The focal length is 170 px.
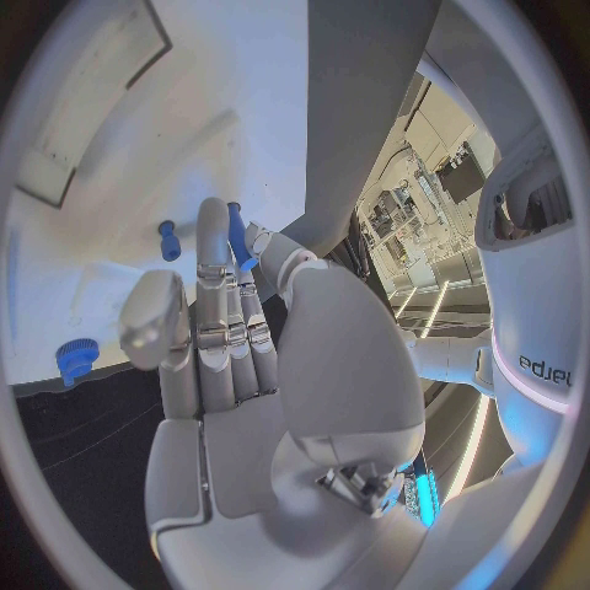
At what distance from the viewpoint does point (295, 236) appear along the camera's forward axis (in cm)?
29.4

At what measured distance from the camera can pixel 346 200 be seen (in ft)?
0.977

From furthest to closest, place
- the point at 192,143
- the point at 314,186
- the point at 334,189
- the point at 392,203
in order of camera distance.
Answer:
the point at 392,203 > the point at 334,189 > the point at 314,186 > the point at 192,143

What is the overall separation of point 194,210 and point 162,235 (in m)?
0.028

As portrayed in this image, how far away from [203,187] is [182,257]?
0.212 feet

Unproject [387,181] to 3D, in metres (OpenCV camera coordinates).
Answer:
(1.549, -1.423, 2.098)

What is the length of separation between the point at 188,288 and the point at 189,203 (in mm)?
118

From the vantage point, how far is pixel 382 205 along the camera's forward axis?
3045 millimetres

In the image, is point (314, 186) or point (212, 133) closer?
point (212, 133)

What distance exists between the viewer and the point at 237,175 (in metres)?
0.107

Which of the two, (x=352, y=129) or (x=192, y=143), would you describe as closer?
(x=192, y=143)

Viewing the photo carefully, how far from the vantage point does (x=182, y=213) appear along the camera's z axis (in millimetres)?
99

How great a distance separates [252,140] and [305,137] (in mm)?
51

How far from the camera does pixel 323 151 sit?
0.144 meters

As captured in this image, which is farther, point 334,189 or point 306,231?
point 306,231

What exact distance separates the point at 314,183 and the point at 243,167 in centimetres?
10.7

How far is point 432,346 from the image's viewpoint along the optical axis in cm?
31.5

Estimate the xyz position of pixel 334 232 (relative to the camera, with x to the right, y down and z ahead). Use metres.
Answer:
(0.133, -0.142, 0.456)

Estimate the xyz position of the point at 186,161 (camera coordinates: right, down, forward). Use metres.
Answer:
(-0.059, -0.061, 0.072)

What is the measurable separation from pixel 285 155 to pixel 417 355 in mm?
444

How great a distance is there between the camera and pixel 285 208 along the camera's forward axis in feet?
0.630

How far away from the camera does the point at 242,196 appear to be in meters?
0.129

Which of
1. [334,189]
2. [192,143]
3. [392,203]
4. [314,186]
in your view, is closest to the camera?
[192,143]
